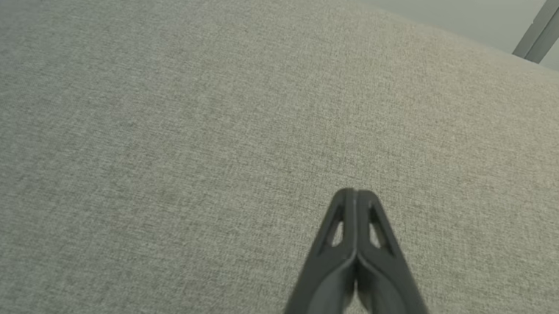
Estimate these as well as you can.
<question>farther from camera: pixel column 87, row 151 or pixel column 554, row 31?</question>
<answer>pixel column 554, row 31</answer>
<question>i need the depth for pixel column 237, row 56
(Unit: inches) Just the number.</question>
<answer>10.3</answer>
<question>farther from camera: pixel column 33, row 42 or pixel column 101, row 245?</question>
<answer>pixel column 33, row 42</answer>
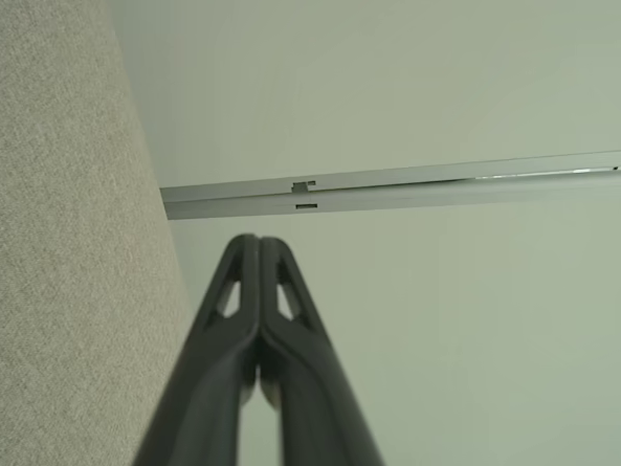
<question>farther from camera: pixel column 461, row 270 or pixel column 109, row 259?</question>
<answer>pixel column 461, row 270</answer>
<question>i need the depth for pixel column 462, row 159
(Unit: inches) Just the number.</question>
<answer>29.2</answer>
<question>farther from camera: pixel column 282, row 199 or pixel column 76, row 365?</question>
<answer>pixel column 282, row 199</answer>
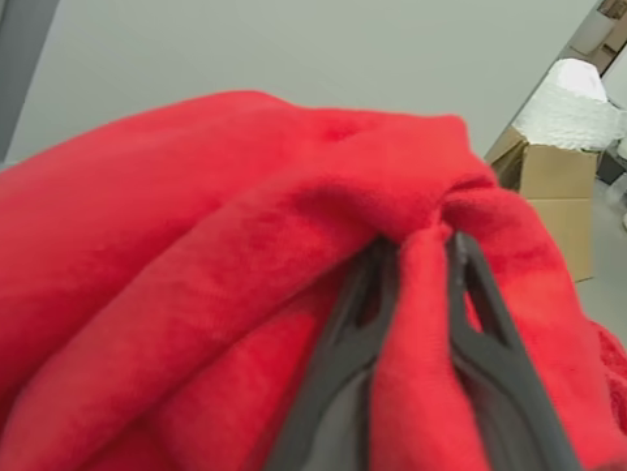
<question>farther from camera: pixel column 353, row 56 or the cardboard box at column 557, row 187?</question>
<answer>cardboard box at column 557, row 187</answer>
<question>i need the depth for pixel column 7, row 128
(Unit: inches) Just the number.</question>
<answer>23.5</answer>
<question>farther from camera: pixel column 129, row 73 or pixel column 536, row 146?</question>
<answer>pixel column 536, row 146</answer>
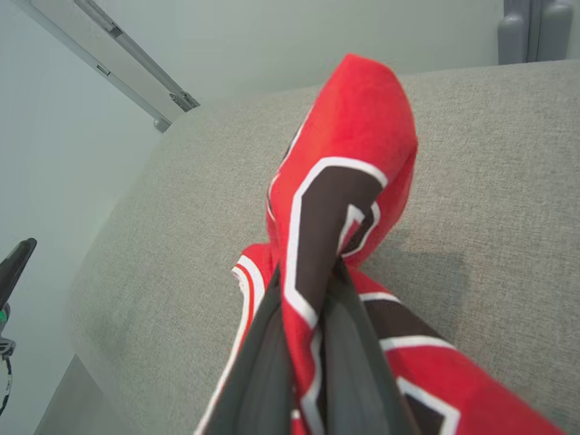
<question>farther from camera: pixel column 415, row 84 or pixel column 2, row 139?</question>
<answer>pixel column 2, row 139</answer>
<question>i need the depth for pixel column 2, row 100
(Unit: inches) Just the number.</question>
<answer>25.1</answer>
<question>farther from camera: pixel column 521, row 22 or pixel column 464, row 196?</question>
<answer>pixel column 521, row 22</answer>
